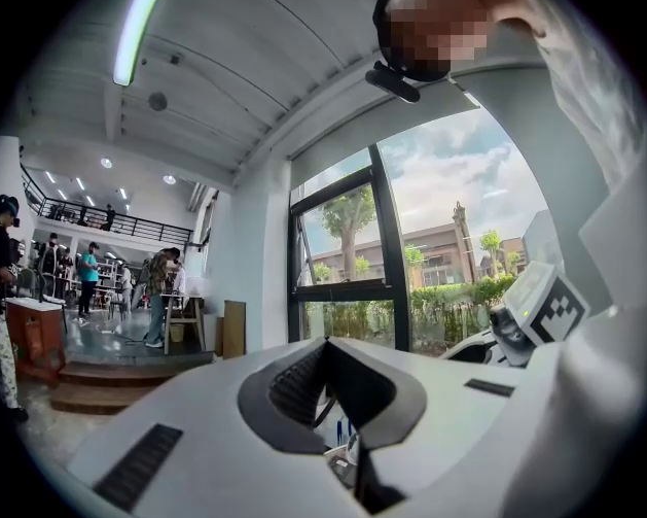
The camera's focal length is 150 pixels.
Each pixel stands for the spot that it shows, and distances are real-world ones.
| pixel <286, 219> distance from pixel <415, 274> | 116.4 cm. |
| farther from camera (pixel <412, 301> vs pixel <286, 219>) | Pixel <286, 219>. |
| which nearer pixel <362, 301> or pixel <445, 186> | Pixel <445, 186>. |
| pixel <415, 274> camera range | 77.6 cm. |
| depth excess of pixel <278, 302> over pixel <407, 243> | 38.8 cm. |
